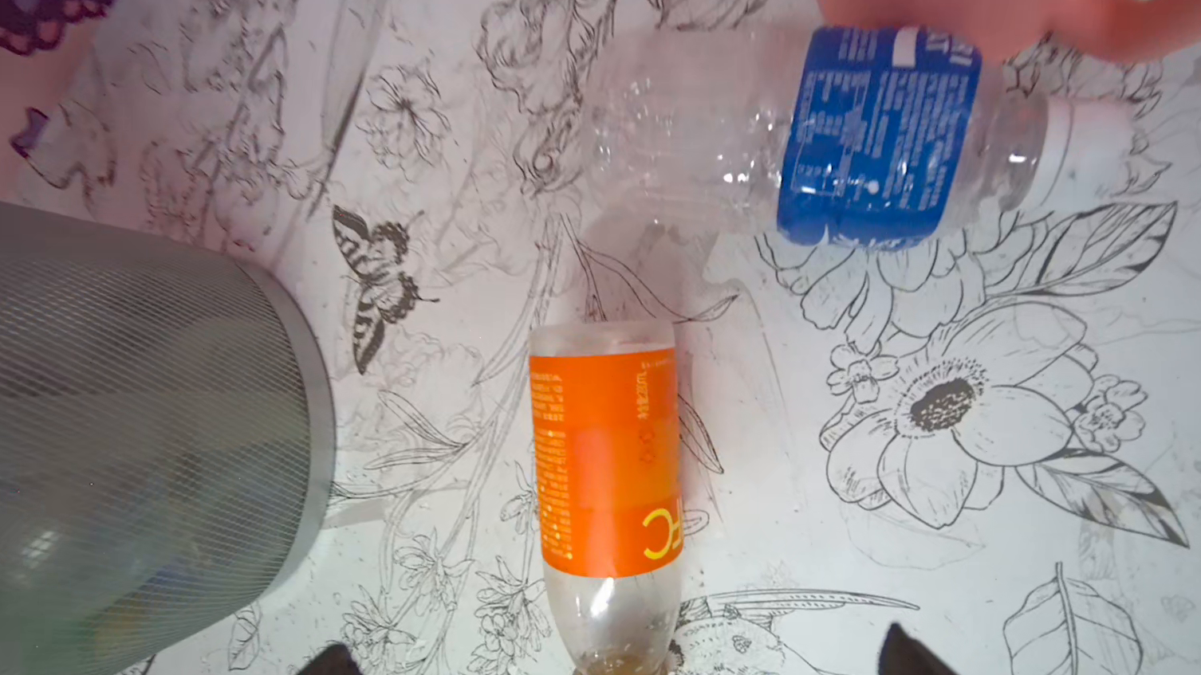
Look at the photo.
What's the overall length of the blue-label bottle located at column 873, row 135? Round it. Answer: 8 inches.
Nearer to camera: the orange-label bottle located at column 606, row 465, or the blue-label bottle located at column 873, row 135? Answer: The blue-label bottle.
